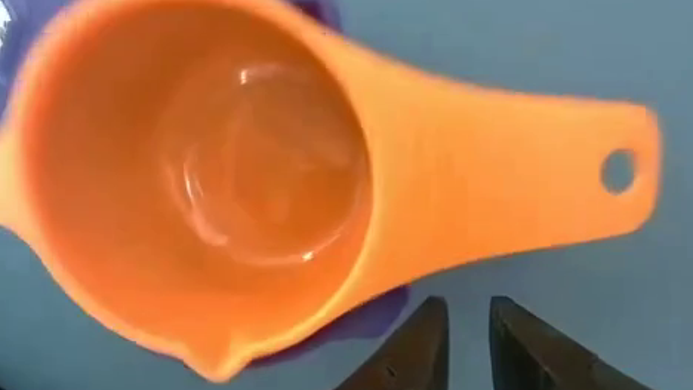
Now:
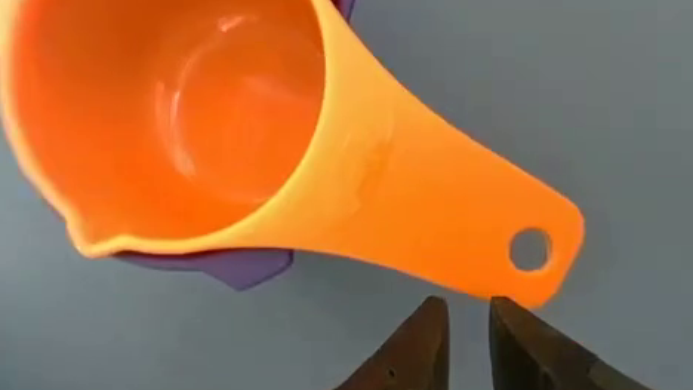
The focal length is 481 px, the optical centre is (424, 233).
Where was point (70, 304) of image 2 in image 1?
hidden
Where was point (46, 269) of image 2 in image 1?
hidden
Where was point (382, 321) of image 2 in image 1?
hidden
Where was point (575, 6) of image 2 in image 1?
[681, 117]
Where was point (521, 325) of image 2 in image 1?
on the gripper
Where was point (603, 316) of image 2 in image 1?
out of view
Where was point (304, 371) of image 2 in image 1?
out of view
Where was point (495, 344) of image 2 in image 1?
on the gripper
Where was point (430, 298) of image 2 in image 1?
on the gripper
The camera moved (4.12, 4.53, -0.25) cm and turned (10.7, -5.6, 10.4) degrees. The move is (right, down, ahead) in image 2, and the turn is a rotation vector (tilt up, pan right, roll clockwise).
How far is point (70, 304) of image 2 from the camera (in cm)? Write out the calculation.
Same point in image 1: hidden, so can't triangulate
Depth ~ 16.9 cm
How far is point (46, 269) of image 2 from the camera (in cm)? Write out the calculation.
Same point in image 1: hidden, so can't triangulate
Depth ~ 16.9 cm
